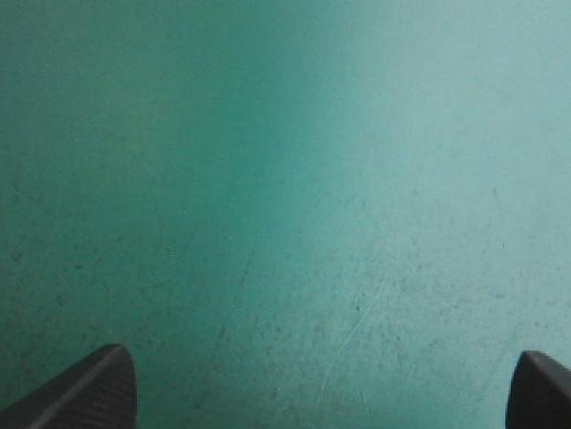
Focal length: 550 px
In the pointing direction, the distance still to close between the jaws and the teal-green cover at (x=297, y=201) is 26.0 centimeters.
The teal-green cover at (x=297, y=201) lies to the gripper's left.
